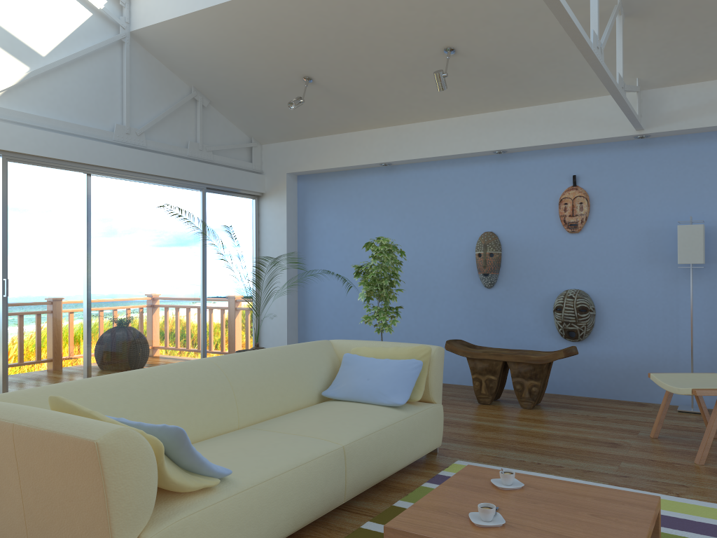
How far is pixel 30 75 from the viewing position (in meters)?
4.74

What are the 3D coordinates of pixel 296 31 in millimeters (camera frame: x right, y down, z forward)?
(-511, -1953, 5116)

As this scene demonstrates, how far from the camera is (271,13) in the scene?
4.97 meters

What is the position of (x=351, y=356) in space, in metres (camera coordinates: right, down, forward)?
(-0.04, 0.53, 3.80)

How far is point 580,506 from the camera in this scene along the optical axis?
2337mm

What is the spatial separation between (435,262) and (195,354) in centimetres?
256

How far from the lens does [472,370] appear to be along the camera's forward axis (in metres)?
5.19

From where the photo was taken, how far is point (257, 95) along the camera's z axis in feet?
20.1

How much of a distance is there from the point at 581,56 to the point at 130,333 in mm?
4420

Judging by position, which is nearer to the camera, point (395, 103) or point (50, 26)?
point (50, 26)

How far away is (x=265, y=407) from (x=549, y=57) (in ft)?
11.4

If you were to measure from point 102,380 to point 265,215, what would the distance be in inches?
179

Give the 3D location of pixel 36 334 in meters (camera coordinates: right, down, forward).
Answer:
(-2.49, 0.51, 4.80)

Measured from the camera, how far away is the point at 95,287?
525 centimetres

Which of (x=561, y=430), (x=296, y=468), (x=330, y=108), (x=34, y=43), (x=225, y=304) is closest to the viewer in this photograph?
(x=296, y=468)

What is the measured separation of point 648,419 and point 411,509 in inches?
118

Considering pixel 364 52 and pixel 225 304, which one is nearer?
pixel 364 52

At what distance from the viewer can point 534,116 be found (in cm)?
546

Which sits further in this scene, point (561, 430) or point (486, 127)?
point (486, 127)

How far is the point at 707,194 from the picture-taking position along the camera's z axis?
16.2 feet

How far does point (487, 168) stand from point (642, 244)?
5.04ft

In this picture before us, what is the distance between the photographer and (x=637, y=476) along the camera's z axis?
10.9 ft

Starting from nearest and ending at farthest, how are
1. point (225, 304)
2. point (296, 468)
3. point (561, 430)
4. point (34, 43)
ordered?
point (296, 468), point (561, 430), point (34, 43), point (225, 304)
